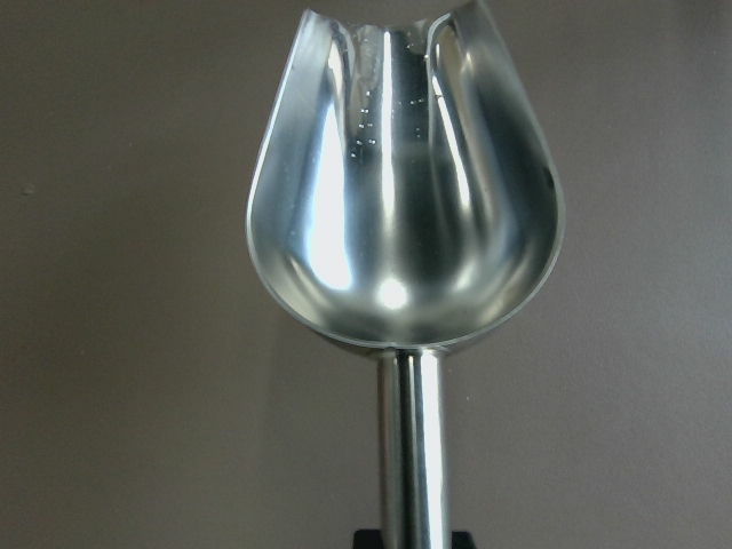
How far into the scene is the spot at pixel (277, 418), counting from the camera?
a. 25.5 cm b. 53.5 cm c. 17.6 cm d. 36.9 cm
a
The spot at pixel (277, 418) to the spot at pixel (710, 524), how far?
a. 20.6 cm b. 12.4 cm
a
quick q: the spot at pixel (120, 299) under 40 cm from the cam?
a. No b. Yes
b
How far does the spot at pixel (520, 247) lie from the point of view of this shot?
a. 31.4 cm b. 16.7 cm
b
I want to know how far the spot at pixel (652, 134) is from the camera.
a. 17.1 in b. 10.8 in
b
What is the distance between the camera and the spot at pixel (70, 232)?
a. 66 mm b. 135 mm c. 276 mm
c
